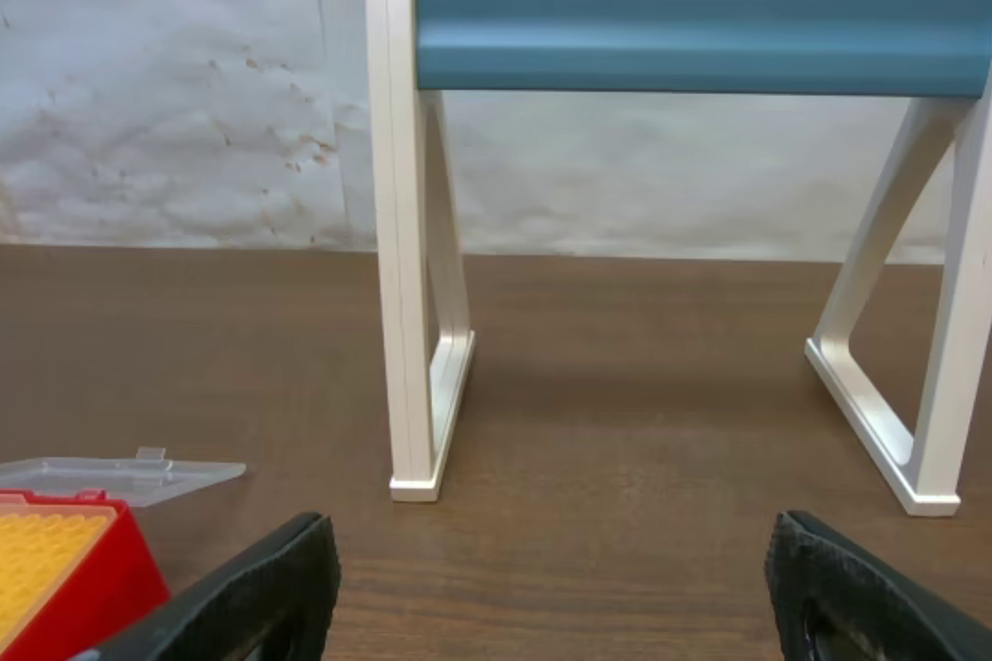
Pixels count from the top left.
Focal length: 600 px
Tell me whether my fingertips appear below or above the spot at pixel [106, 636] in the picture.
above
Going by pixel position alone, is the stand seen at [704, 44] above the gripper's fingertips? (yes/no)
yes
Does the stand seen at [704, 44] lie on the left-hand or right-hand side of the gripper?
right
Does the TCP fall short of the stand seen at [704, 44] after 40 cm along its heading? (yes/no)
no
